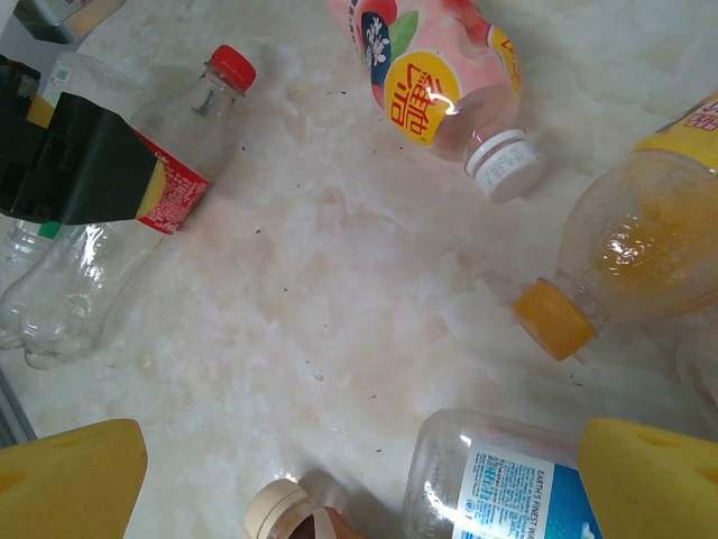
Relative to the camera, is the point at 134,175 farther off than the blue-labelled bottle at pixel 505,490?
Yes.
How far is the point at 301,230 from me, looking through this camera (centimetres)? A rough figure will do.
28 centimetres.
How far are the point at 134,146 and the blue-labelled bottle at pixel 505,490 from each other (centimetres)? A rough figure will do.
23 centimetres.
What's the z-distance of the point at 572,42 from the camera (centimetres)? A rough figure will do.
25 centimetres.
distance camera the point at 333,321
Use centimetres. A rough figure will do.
25 centimetres.
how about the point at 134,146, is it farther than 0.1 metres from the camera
Yes.
